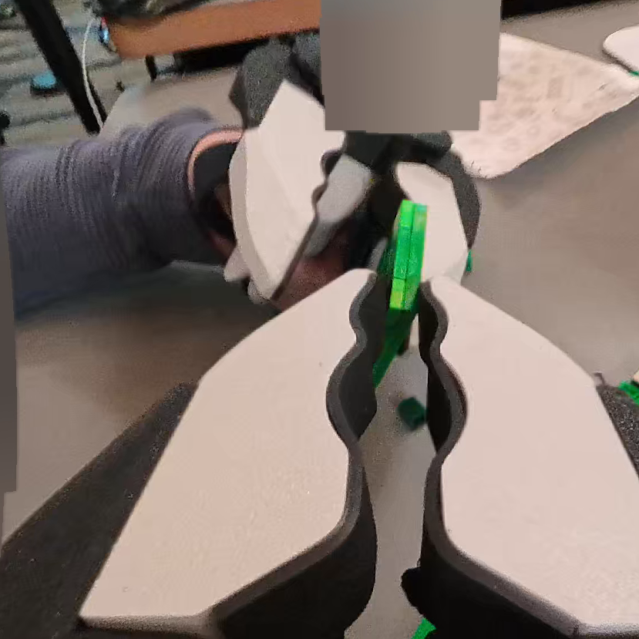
Q1. which one is more distant the surface at (345, 502) or the surface at (96, 87)
A. the surface at (345, 502)
B. the surface at (96, 87)
A1. B

Q2. What's the camera's distance to the surface at (534, 353)?
A. 0.097 m
B. 0.182 m
A2. A

Q3. How do the surface at (563, 318) and the surface at (139, 30) compare, which is closer to the camera?
A. the surface at (563, 318)
B. the surface at (139, 30)
A3. A

Q4. Estimate the true distance between the surface at (563, 318) and the surface at (182, 68).
A. 1.136 m
B. 2.443 m
C. 0.528 m
A4. C

Q5. Of the surface at (432, 194) and the surface at (182, 68), is the latter farther from the camera?
A. No
B. Yes
A5. B

